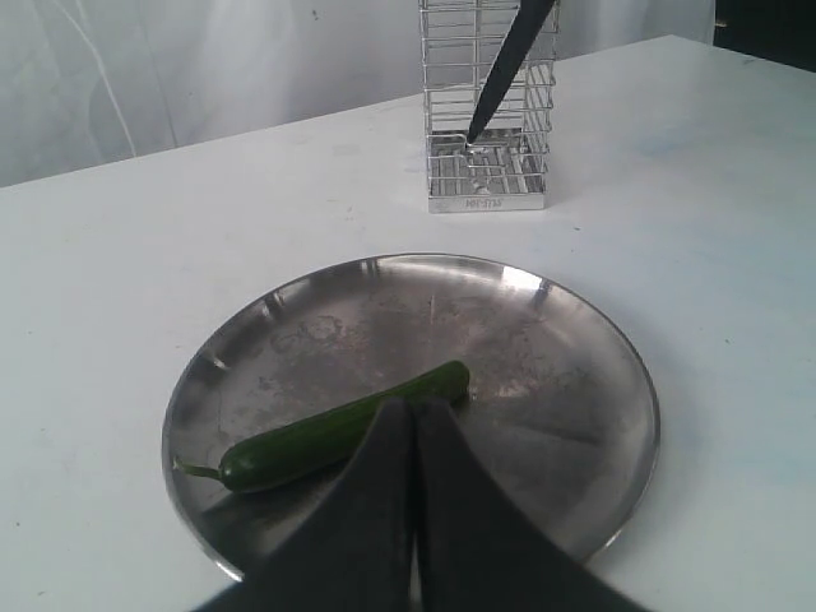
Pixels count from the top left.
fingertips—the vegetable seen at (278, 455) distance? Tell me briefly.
19.5 centimetres in a straight line.
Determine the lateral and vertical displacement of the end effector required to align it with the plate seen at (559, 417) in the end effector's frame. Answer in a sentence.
Move the gripper 7.8 centimetres to the right and 11.0 centimetres down.
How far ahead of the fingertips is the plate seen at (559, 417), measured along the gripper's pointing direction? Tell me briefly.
17.9 centimetres or so.
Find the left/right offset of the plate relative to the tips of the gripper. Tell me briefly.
Looks like 7.8 centimetres to the right.
